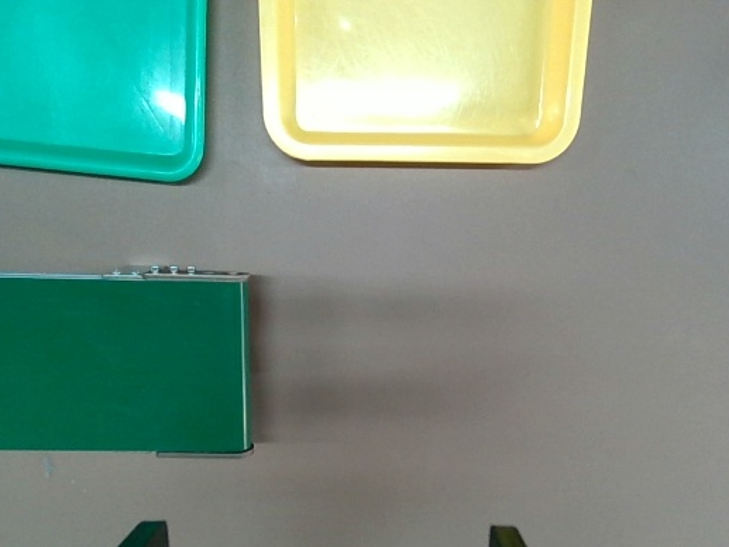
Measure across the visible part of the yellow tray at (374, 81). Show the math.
Physical size ≈ 26.5 cm
Edges: (262, 81), (583, 81)
Apparent size = 583 - 262 = 321 px
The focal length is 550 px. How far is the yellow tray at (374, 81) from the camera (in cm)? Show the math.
Distance = focal length · physical size / apparent size = 550 · 26.5 / 321 = 45.4 cm
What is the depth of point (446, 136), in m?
0.476
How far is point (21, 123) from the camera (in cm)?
46.1
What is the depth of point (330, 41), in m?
0.455
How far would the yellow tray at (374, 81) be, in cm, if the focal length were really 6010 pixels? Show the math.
Distance = focal length · physical size / apparent size = 6010 · 26.5 / 321 = 496.2 cm
